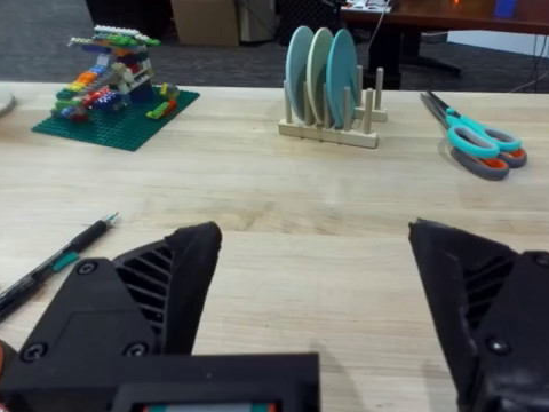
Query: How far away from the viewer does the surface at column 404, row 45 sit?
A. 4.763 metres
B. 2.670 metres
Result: B
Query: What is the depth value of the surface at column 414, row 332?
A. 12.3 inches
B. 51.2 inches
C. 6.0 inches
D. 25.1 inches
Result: A
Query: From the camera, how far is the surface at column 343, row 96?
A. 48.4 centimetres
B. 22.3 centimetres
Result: A
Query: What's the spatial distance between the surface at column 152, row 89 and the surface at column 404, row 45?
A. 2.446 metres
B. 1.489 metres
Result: A
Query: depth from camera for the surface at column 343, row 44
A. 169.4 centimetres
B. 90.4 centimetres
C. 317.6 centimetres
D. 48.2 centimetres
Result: D
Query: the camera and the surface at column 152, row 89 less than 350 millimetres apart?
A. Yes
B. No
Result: B
